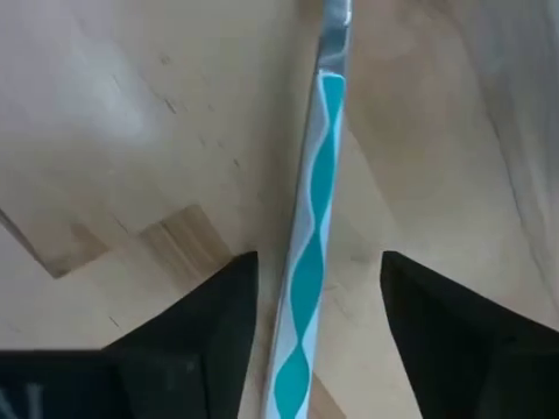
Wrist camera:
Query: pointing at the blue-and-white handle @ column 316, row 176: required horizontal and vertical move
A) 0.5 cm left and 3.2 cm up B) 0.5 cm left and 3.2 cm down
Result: A)
